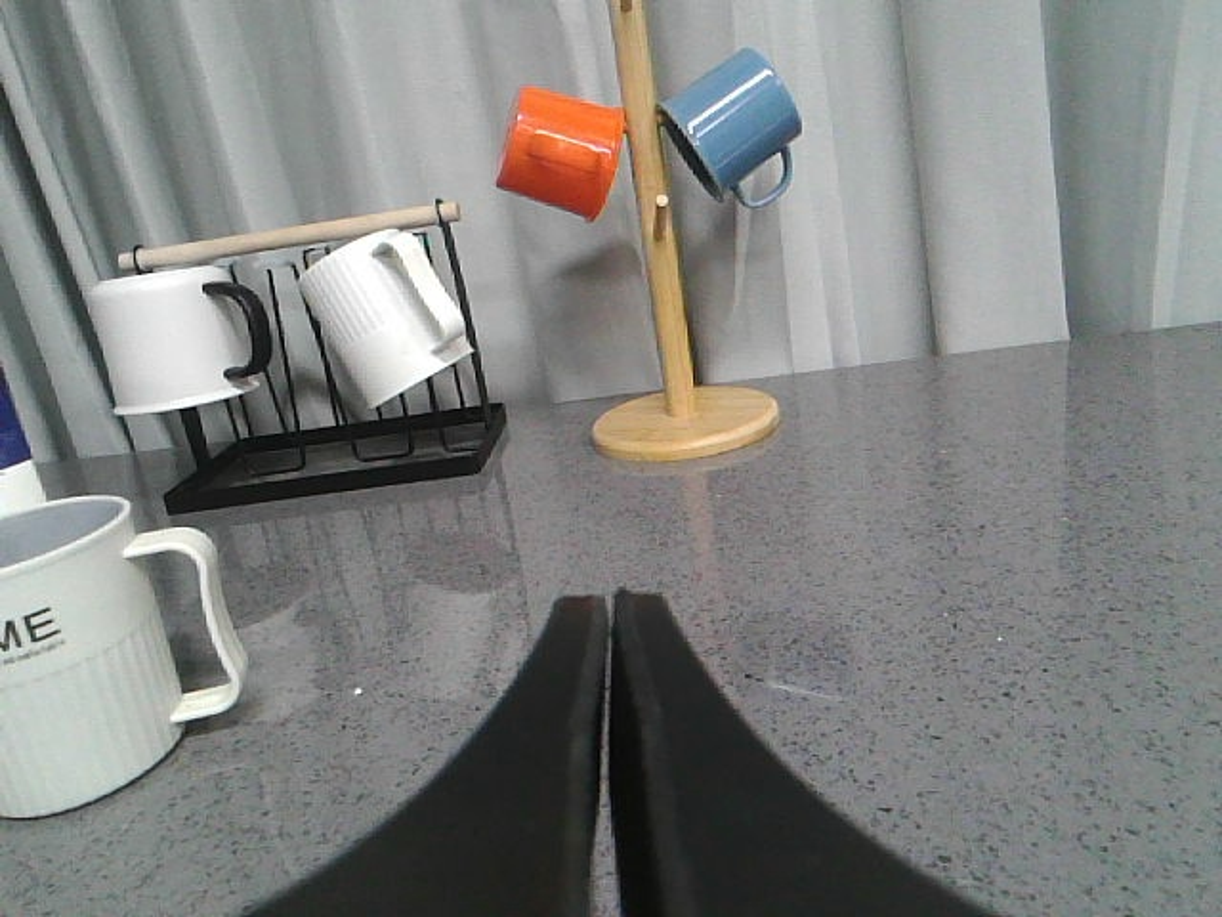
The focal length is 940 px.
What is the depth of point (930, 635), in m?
0.372
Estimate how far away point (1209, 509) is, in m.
0.435
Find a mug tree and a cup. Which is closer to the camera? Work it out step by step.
Mug tree: at (676, 383), depth ≈ 66.4 cm
Cup: at (94, 650), depth ≈ 34.2 cm
Comparison: 34.2 < 66.4
Answer: cup
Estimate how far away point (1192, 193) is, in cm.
67.6
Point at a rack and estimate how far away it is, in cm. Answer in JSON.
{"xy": [342, 455], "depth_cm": 71.8}
